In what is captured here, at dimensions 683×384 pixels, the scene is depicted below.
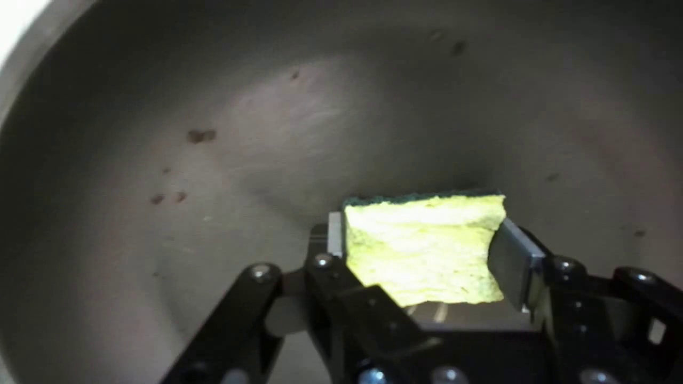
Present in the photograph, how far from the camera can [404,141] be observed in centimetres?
15.9

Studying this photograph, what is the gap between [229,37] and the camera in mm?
144

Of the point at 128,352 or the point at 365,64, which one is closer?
the point at 365,64

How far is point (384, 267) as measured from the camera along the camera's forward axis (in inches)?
6.16

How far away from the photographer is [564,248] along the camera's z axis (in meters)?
0.174

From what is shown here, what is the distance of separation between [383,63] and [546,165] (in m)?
0.078

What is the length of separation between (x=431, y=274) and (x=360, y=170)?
0.170ft

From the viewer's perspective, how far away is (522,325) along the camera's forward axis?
0.634ft

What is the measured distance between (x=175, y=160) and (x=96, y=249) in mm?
53

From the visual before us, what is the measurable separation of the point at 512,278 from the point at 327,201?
0.263 ft

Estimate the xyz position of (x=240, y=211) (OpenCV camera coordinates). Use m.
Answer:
(-0.046, 0.008, 0.179)

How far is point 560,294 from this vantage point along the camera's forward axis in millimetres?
102

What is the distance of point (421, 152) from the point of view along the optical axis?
6.32 inches

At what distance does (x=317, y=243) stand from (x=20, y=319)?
11.9 centimetres

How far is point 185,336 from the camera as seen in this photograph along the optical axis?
21.3 centimetres

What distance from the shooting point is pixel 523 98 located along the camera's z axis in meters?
0.147

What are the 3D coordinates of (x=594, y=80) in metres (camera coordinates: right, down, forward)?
(0.092, -0.041, 0.142)

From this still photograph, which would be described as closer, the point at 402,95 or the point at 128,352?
the point at 402,95

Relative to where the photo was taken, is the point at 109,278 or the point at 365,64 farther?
the point at 109,278

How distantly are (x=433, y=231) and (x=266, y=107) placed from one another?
0.083 metres

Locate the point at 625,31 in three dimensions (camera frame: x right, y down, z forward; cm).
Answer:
(9.7, -5.6, 13.4)
